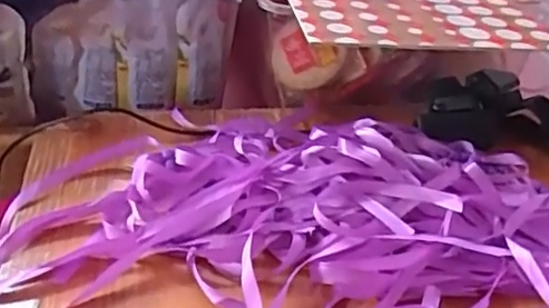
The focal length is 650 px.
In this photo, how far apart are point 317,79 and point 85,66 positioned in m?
0.22

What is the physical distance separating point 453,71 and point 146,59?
304mm

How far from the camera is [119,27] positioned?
60.5 cm

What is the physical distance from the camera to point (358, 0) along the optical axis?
590 millimetres

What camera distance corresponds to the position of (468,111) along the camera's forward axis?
1.817 ft

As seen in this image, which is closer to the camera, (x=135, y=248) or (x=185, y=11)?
(x=135, y=248)

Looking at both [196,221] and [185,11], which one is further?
[185,11]

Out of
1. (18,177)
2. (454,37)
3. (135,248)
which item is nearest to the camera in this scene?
(135,248)

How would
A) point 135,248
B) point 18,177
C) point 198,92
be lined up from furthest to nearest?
point 198,92
point 18,177
point 135,248

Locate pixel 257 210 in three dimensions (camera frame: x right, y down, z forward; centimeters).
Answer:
(-1.1, 3.8, 43.8)

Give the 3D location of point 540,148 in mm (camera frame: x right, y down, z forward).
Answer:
(246, -5, 583)

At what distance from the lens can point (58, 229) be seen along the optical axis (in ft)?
1.45

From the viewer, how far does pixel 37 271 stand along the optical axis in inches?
16.21

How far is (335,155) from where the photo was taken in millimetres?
460

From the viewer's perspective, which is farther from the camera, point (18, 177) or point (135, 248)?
point (18, 177)

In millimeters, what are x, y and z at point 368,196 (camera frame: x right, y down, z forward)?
(64, 29, 442)

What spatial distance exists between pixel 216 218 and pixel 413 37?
21.9 cm

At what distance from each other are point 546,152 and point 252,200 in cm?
29.9

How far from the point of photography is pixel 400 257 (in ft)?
1.29

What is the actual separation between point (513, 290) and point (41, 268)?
0.29 m

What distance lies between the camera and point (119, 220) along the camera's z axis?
438 millimetres

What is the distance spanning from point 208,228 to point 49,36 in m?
0.29

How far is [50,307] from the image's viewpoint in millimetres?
393
